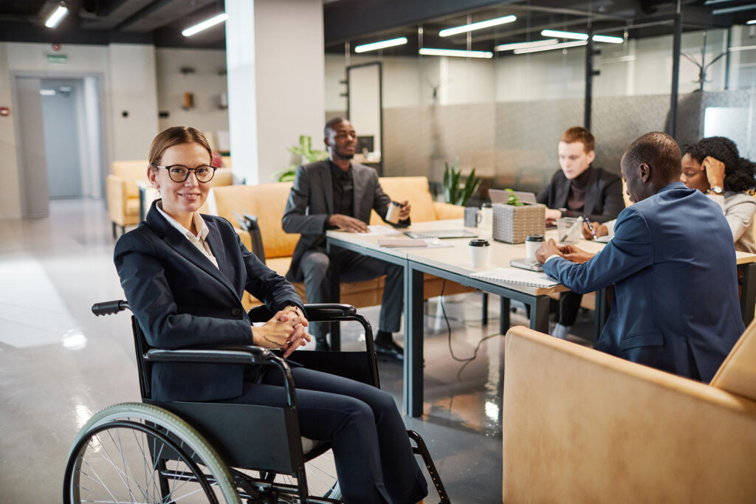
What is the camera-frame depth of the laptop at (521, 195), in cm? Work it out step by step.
Opposite edges: (488, 195), (536, 197)
Actual size parallel to the image plane: about 25.8 cm
Size in pixels = sqrt((536 - 488)^2 + (197 - 195)^2) = 48 px
Focal length: about 650 px
Distance = focal length * actual size / size in pixels = 650 * 25.8 / 48 = 349.4 cm
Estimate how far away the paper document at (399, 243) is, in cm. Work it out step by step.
Opposite edges: (377, 242), (426, 243)
Actual size parallel to the image plane: about 23.7 cm
Size in pixels = sqrt((426 - 377)^2 + (243 - 242)^2) = 49 px
Distance = focal length * actual size / size in pixels = 650 * 23.7 / 49 = 314.4 cm
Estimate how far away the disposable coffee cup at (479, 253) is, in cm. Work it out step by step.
Opposite edges: (478, 238), (478, 268)
Actual size parallel to the image plane: about 11.8 cm
Size in pixels = 268 - 238 = 30 px
Distance = focal length * actual size / size in pixels = 650 * 11.8 / 30 = 255.7 cm
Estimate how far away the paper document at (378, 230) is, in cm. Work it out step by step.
Opposite edges: (360, 234), (401, 233)
Actual size parallel to the image plane: about 22.8 cm
Size in pixels = sqrt((401 - 360)^2 + (234 - 233)^2) = 41 px
Distance = focal length * actual size / size in pixels = 650 * 22.8 / 41 = 361.5 cm
